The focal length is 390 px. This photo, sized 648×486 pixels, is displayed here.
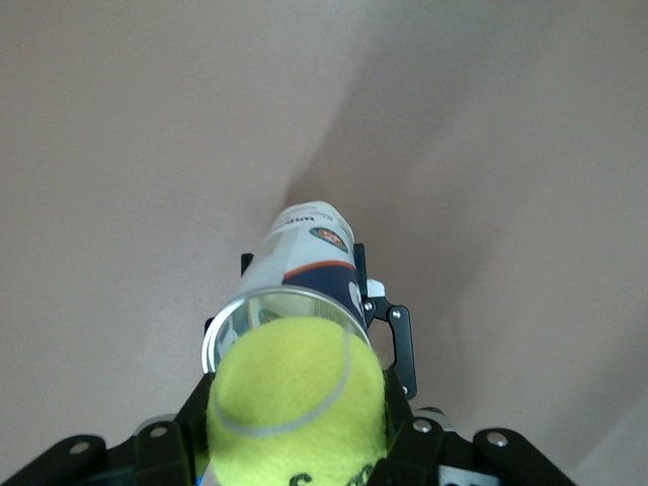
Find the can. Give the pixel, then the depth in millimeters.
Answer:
(303, 259), 197 millimeters

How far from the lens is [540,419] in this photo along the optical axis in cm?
45.2

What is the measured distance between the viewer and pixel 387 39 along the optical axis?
315 mm

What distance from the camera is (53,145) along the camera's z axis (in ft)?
1.112

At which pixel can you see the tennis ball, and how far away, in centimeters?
(293, 395), 12.0 centimeters

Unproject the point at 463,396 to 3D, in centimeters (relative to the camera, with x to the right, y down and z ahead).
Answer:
(15.4, 17.1, 43.8)

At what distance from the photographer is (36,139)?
1.106ft

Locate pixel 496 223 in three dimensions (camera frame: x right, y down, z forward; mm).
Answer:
(161, -20, 370)

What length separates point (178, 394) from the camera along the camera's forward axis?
43.2 centimetres

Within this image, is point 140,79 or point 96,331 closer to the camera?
point 140,79

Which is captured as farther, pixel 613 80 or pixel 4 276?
pixel 4 276

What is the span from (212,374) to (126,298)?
0.282 metres

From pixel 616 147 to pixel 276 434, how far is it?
15.23 inches

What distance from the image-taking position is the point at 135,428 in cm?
44.8

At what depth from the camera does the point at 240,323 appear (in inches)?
6.73

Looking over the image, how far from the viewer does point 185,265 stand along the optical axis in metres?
0.380

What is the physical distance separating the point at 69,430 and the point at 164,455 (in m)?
0.461

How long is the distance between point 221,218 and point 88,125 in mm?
136

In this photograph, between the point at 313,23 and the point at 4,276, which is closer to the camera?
the point at 313,23
